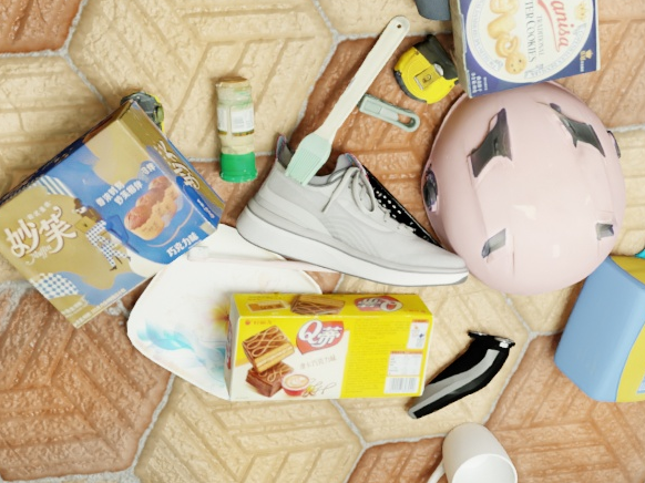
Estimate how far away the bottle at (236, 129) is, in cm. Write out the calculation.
Edges: (233, 76), (239, 182)
Actual span parallel to the image plane ≈ 11.6 cm
Apparent span = sqrt((239 - 233)^2 + (182 - 76)^2) = 106 px
Focal length ≈ 1020 px
Distance = focal length * actual span / apparent span = 1020 * 11.6 / 106 = 111.6 cm
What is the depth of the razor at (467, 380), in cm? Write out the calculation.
Edges: (488, 334), (420, 418)
Actual span parallel to the image plane ≈ 13.3 cm
Apparent span = sqrt((488 - 420)^2 + (418 - 334)^2) = 108 px
Distance = focal length * actual span / apparent span = 1020 * 13.3 / 108 = 125.6 cm
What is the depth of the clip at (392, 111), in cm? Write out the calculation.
Edges: (360, 100), (419, 126)
Actual span parallel to the image plane ≈ 7.2 cm
Apparent span = sqrt((419 - 360)^2 + (126 - 100)^2) = 64 px
Distance = focal length * actual span / apparent span = 1020 * 7.2 / 64 = 114.8 cm
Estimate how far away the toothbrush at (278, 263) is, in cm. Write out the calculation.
Edges: (187, 257), (328, 269)
Actual span parallel to the image plane ≈ 16.0 cm
Apparent span = sqrt((328 - 187)^2 + (269 - 257)^2) = 142 px
Distance = focal length * actual span / apparent span = 1020 * 16.0 / 142 = 114.9 cm
